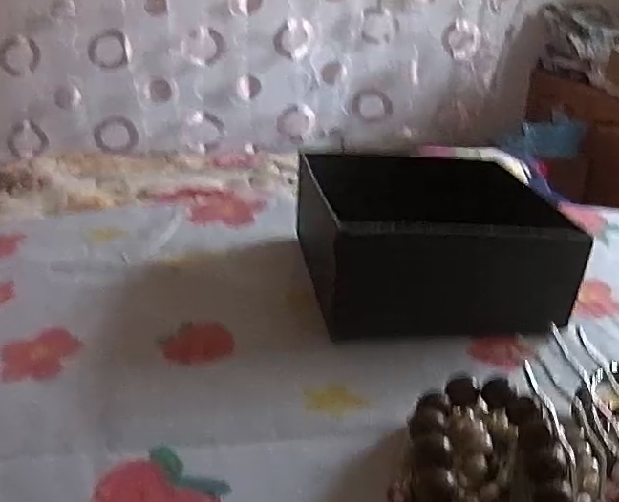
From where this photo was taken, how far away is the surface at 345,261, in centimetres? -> approx. 24.7 centimetres
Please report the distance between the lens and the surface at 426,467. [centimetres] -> approx. 17.8 centimetres
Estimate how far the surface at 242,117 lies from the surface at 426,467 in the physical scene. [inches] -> approx. 80.7 inches
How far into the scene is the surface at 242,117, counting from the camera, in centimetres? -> approx. 212.7 centimetres
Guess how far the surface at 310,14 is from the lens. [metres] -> approx. 2.012 metres
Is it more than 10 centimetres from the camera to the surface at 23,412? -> yes
